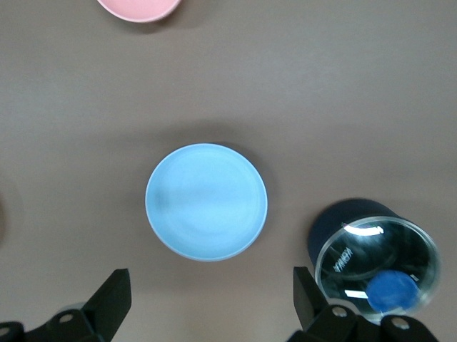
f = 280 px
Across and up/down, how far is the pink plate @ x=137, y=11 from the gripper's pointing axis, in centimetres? The in-plane displacement from the gripper axis to the pink plate @ x=137, y=11 amounts to 12.2 cm to the left and 26.7 cm up.
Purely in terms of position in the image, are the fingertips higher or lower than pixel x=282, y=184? In the image, the fingertips appear lower than pixel x=282, y=184.
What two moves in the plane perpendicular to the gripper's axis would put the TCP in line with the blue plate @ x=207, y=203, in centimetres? The alignment correction needed for the blue plate @ x=207, y=203 in the gripper frame is 2.6 cm to the left and 3.1 cm down.
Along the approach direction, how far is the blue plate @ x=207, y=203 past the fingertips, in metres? Approx. 0.313 m.
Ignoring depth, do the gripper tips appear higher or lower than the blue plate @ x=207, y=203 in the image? The gripper tips are lower in the image.
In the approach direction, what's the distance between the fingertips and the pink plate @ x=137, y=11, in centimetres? 27.0 cm or so.
